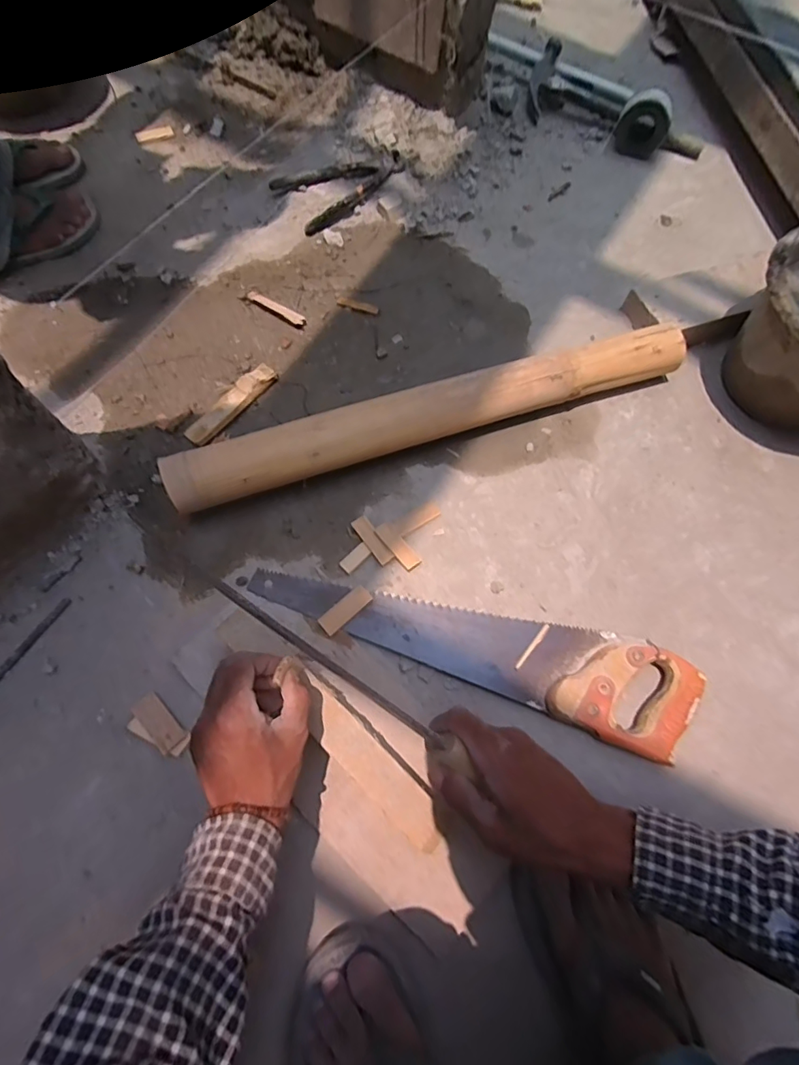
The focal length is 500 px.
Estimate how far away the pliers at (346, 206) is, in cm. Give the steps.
Edge pixels: (274, 194), (404, 163)
True size parallel to the image plane ≈ 21.5 cm
Apparent size = √((404 - 274)² + (194 - 163)²) = 134 px
Depth = focal length · true size / apparent size = 500 · 21.5 / 134 = 80.2 cm
